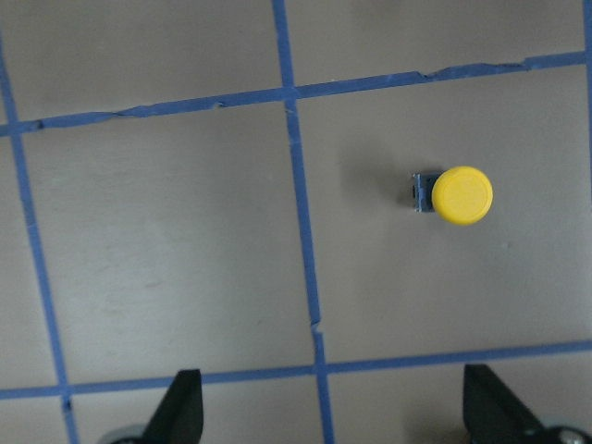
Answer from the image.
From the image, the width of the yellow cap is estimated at 3.8 cm.
